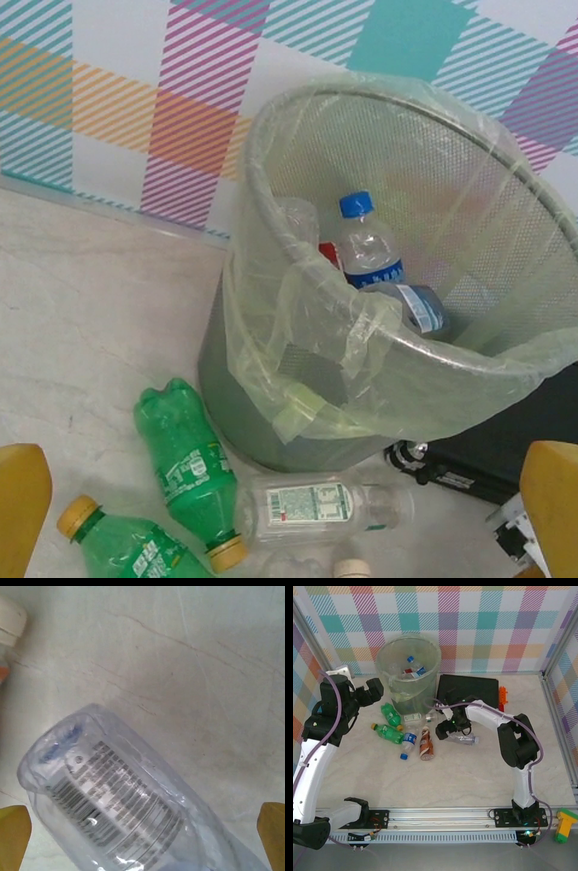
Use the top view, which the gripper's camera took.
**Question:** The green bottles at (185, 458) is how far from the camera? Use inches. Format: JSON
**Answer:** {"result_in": 15.2}

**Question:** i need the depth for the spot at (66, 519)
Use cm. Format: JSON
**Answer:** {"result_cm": 34.5}

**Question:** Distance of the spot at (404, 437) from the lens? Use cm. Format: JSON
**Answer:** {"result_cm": 29.2}

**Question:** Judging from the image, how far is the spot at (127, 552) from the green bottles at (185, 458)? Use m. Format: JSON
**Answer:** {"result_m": 0.079}

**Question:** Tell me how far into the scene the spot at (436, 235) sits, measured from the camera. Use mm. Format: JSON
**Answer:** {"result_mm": 462}

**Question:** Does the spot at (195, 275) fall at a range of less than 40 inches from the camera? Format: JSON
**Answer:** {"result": true}

